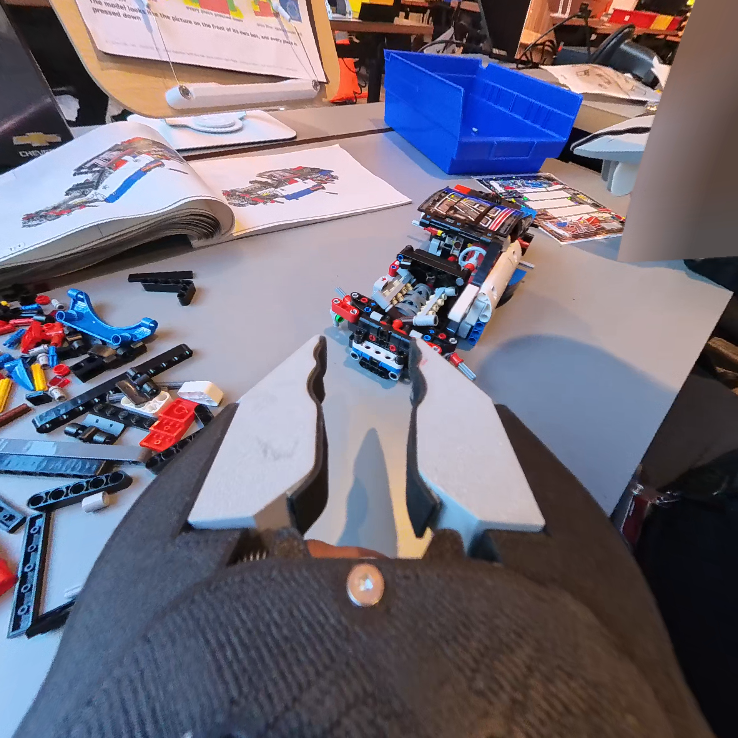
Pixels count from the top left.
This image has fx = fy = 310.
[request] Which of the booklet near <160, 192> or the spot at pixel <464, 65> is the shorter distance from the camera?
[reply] The booklet near <160, 192>.
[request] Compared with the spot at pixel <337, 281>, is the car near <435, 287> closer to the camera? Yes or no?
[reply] Yes.
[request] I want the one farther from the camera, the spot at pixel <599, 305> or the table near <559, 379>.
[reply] The spot at pixel <599, 305>.
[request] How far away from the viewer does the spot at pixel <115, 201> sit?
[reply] 26.7 cm.
